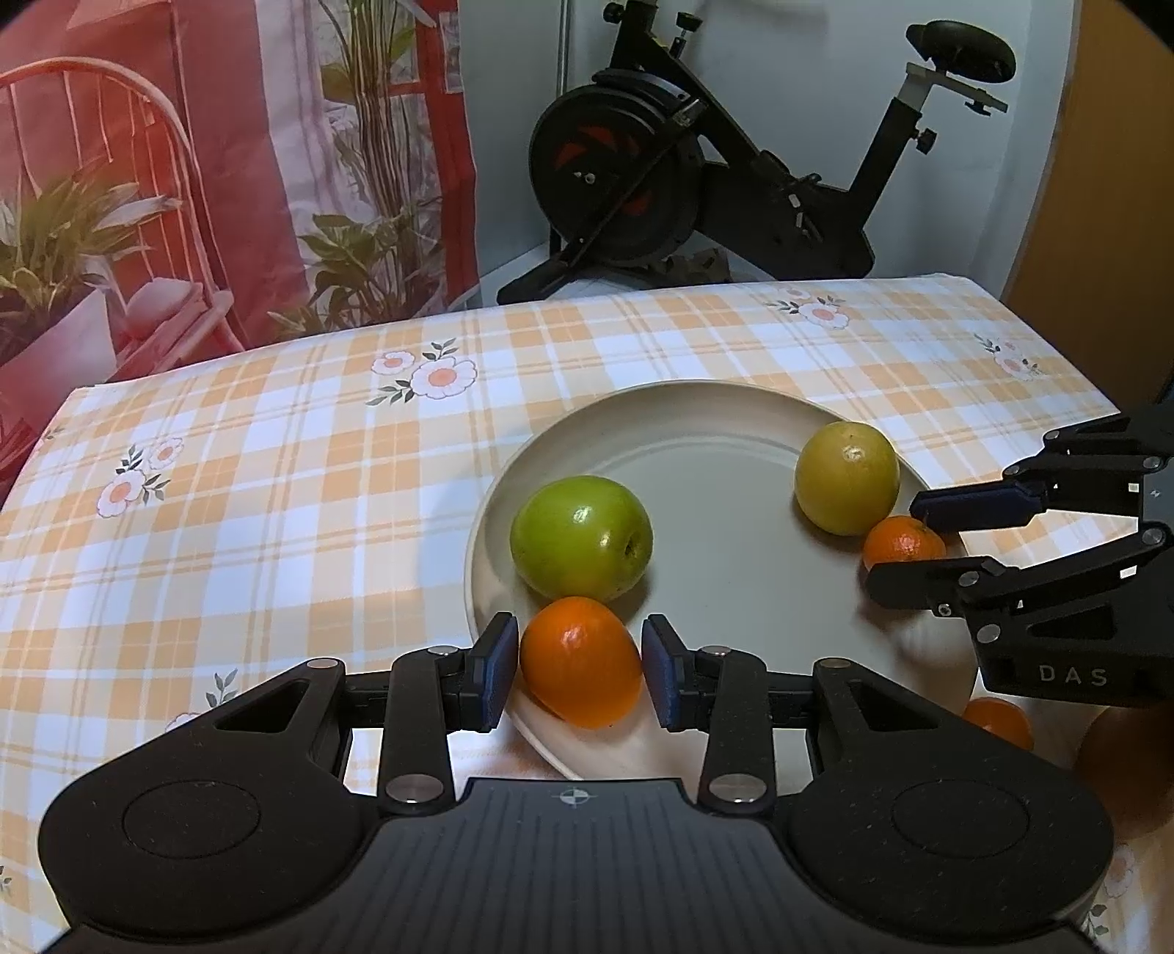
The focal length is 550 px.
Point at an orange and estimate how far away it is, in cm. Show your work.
Location: (580, 660)
Edges: (541, 704), (622, 623)
Size in the image = √((622 − 541)² + (704 − 623)²) = 115 px
True size ≈ 3.5 cm
Depth = focal length × true size / size in the image = 550 × 3.5 / 115 = 16.7 cm
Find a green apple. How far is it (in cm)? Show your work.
Location: (580, 538)
Edges: (510, 533), (652, 541)
Size in the image = √((652 − 510)² + (541 − 533)²) = 142 px
True size ≈ 4.8 cm
Depth = focal length × true size / size in the image = 550 × 4.8 / 142 = 18.6 cm
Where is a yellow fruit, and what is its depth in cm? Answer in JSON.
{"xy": [845, 472], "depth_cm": 19.4}
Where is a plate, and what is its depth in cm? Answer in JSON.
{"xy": [739, 571], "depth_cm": 20.8}
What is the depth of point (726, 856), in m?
0.049
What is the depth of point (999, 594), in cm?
11.8
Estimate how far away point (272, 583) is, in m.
0.208
